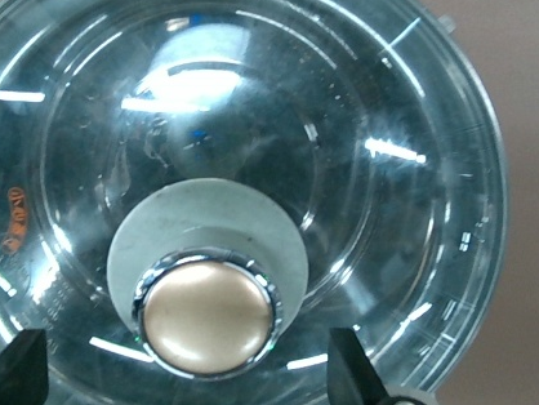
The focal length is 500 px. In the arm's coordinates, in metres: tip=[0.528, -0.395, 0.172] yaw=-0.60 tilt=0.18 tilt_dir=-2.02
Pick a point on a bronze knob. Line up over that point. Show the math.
Bronze knob: pixel (203, 311)
Spot straight below the gripper: (188, 341)
Error right in the image ≈ 0.005 m
Error up in the image ≈ 0.017 m
Image right, in the arm's axes = (cos(yaw), sin(yaw)) = (cos(-0.60), sin(-0.60)) = (0.825, -0.565)
Image up, in the arm's axes = (-sin(yaw), cos(yaw)) = (0.565, 0.825)
Move = error right × image right + error up × image up = 0.005 × (0.825, -0.565) + 0.017 × (0.565, 0.825) = (0.014, 0.011) m
Goal = tip + move = (0.528, -0.395) + (0.014, 0.011) = (0.542, -0.384) m
Length of the move = √(0.014² + 0.011²) = 0.018 m
Lined up already (within 0.02 m)? 0.018 < 0.02, so yes
